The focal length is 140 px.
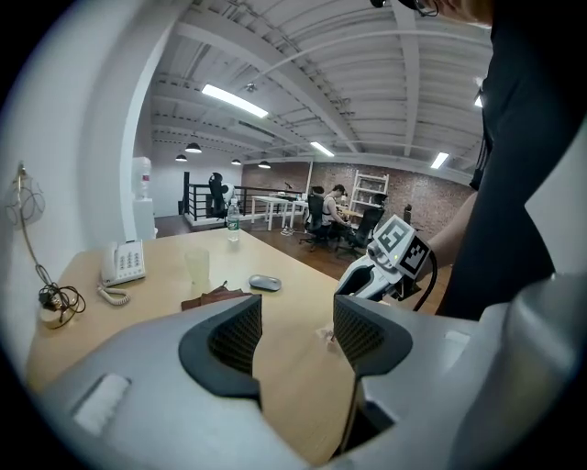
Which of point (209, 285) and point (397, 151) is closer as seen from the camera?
point (209, 285)

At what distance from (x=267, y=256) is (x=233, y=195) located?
2.46 meters

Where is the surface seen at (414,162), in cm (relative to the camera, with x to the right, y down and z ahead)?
(367.1, -216.4, 322.4)

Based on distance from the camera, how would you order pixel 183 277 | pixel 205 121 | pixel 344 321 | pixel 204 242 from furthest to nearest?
pixel 205 121
pixel 204 242
pixel 183 277
pixel 344 321

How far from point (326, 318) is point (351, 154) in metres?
5.16

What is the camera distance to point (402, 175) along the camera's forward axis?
11.903ft

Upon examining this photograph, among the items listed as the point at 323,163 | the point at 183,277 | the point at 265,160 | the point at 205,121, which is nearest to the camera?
the point at 183,277

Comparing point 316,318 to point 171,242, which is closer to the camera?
point 316,318

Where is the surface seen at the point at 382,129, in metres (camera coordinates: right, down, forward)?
(2.176, -2.563, 2.668)

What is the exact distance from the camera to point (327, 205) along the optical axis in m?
2.32

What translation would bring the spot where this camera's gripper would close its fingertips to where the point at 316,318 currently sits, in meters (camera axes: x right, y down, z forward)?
(0.052, 0.184, 0.234)

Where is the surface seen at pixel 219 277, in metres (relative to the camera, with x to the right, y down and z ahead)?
(-0.263, 0.160, 0.436)

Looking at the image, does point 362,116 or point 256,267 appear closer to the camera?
point 256,267

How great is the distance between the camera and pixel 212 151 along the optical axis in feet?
15.47

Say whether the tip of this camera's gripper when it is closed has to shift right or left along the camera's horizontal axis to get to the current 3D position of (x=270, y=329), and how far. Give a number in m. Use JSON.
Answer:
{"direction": "left", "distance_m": 0.068}

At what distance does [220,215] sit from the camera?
7.913 feet

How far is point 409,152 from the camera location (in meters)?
2.95

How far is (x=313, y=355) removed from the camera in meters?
0.24

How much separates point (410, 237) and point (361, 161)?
514.0 centimetres

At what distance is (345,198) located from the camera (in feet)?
14.97

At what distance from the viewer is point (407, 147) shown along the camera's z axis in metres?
2.71

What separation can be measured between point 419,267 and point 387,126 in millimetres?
3916

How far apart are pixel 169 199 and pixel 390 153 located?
8117 mm

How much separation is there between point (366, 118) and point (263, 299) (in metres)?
3.87

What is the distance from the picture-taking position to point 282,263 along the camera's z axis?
0.59 m

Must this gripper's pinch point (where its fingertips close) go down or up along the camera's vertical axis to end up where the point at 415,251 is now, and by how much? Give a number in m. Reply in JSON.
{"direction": "up", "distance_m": 0.024}

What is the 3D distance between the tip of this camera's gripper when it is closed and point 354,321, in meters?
0.05
